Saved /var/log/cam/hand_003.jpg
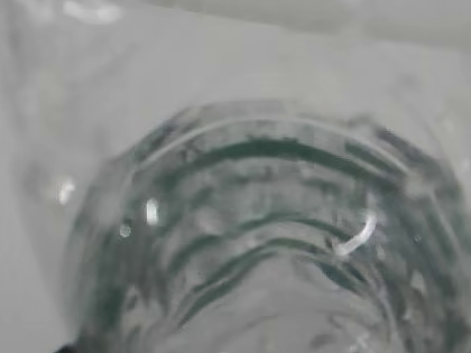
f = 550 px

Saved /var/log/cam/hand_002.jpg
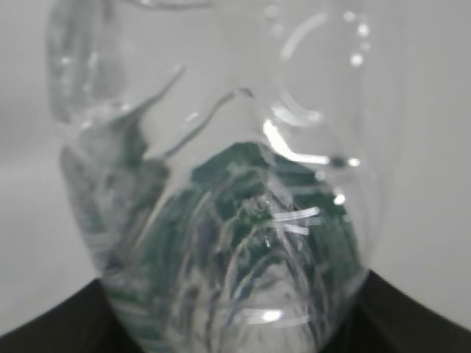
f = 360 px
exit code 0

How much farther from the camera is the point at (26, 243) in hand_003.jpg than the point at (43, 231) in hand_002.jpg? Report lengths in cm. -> 7.0
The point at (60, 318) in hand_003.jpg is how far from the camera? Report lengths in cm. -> 24.5
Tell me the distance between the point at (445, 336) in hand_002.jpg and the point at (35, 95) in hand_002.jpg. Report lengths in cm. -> 23.8
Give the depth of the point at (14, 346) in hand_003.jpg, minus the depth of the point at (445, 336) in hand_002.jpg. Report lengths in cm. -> 17.5
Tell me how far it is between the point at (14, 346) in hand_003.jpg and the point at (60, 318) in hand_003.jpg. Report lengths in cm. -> 2.0
